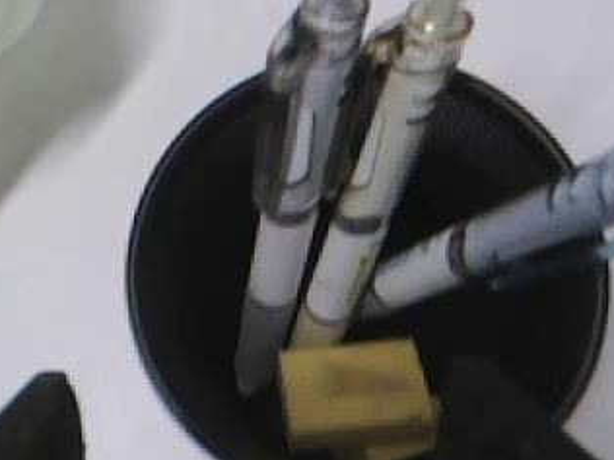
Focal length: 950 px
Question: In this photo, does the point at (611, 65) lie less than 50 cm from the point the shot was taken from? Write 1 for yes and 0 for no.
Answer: 1

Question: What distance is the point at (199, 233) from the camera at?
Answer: 19.4 cm

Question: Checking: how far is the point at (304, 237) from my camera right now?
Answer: 19.7 cm

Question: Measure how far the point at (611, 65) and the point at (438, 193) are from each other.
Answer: 8.2 cm

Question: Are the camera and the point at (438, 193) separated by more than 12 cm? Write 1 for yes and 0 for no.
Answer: 1

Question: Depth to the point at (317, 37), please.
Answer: 15.8 cm

